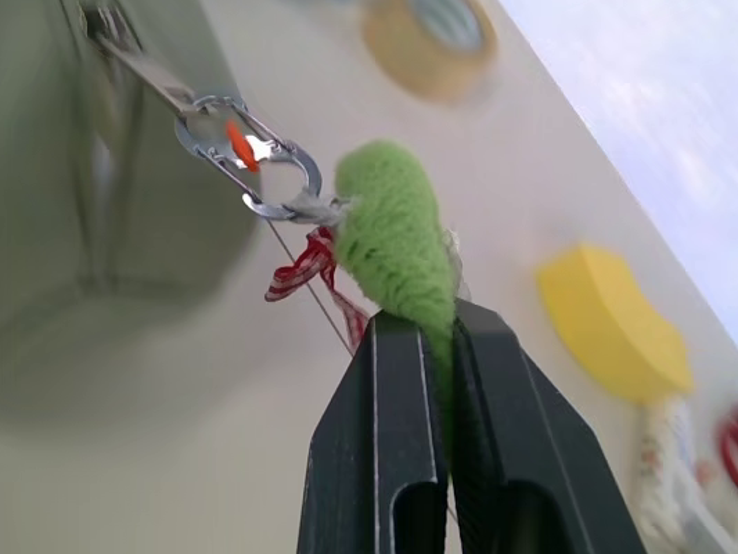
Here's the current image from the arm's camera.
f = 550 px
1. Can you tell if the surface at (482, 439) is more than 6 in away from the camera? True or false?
false
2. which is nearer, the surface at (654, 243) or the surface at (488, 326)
the surface at (488, 326)
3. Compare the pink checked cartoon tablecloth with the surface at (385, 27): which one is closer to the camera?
no pink checked cartoon tablecloth in this image
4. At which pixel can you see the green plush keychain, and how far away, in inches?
(400, 241), 3.4 in
